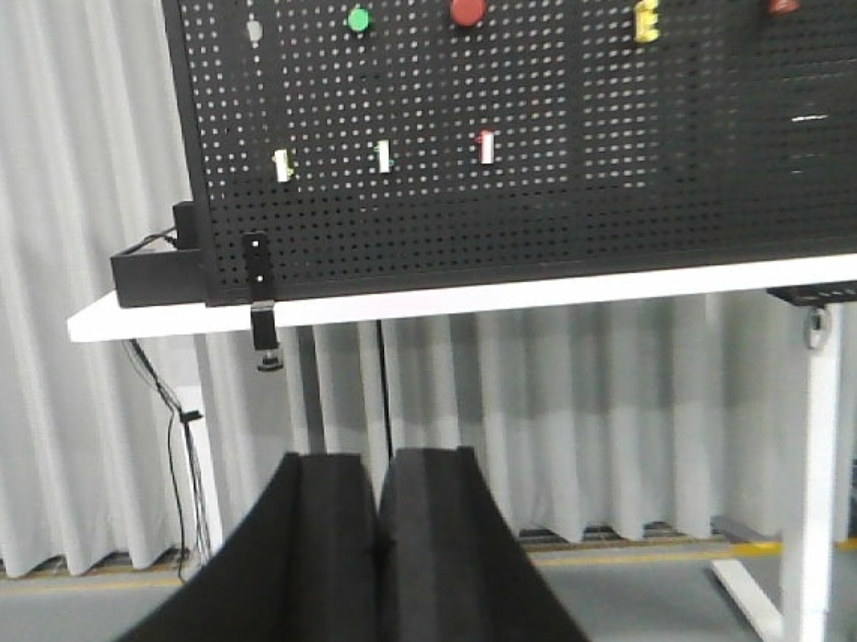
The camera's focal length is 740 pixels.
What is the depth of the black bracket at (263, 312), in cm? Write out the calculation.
Actual size ≈ 18.0 cm
Edges: (254, 233), (270, 370)
Size in pixels = √((270 - 254)² + (370 - 233)²) = 138 px
Depth = focal length × actual size / size in pixels = 740 × 18.0 / 138 = 96.5 cm
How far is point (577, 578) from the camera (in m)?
1.74
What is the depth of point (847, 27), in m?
0.89
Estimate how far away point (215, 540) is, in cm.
130.2
